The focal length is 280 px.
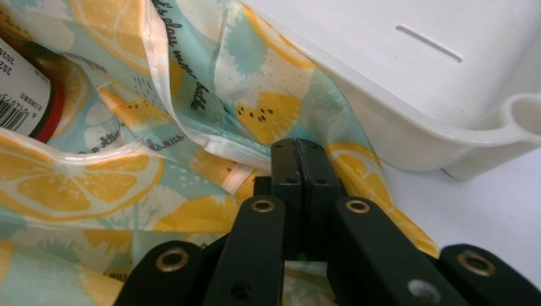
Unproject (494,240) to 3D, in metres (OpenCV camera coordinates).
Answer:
(0.083, 0.032, 0.102)

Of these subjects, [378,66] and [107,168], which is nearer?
[107,168]

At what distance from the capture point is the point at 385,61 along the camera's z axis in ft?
0.44

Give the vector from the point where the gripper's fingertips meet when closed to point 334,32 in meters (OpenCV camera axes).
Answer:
(0.025, -0.069, 0.031)

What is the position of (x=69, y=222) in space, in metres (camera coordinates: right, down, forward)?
(-0.067, 0.023, 0.091)

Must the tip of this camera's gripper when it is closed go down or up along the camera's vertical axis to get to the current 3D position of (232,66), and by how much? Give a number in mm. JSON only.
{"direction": "up", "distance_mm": 36}

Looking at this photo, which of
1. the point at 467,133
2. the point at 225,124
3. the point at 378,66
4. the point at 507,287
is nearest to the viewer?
the point at 507,287

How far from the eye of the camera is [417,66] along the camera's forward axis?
0.435 ft

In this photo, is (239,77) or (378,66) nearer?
(239,77)

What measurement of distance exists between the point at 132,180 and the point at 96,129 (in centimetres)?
4.4

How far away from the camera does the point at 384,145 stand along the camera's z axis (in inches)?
4.09

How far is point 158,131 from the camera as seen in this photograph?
0.10 m

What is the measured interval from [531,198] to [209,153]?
0.13 meters

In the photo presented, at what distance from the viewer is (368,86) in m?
0.09

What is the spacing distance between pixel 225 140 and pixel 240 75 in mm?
23

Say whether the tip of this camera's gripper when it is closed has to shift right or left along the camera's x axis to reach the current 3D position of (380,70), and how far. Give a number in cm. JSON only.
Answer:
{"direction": "right", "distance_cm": 4.4}

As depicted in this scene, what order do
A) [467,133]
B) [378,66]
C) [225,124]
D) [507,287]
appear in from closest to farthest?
[507,287]
[467,133]
[225,124]
[378,66]

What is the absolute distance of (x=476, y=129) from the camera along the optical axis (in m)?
0.09

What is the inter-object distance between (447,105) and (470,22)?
0.06 meters

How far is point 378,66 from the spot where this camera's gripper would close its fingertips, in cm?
6.8

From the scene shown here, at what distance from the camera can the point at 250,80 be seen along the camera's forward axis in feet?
0.31

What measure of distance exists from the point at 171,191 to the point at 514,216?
0.421ft

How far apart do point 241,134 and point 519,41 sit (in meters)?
0.15

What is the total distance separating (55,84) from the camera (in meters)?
0.13

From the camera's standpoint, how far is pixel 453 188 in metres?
0.11

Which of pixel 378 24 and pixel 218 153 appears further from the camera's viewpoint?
pixel 378 24

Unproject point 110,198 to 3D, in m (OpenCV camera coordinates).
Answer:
(-0.055, 0.016, 0.095)
